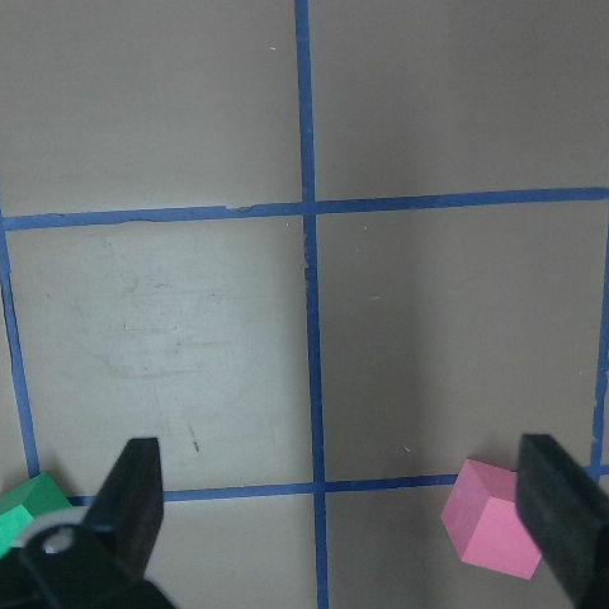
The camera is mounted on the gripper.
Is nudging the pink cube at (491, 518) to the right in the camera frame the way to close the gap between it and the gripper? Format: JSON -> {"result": "no"}
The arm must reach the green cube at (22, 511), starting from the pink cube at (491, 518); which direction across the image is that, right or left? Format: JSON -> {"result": "left"}
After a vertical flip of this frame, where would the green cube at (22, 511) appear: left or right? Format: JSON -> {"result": "left"}
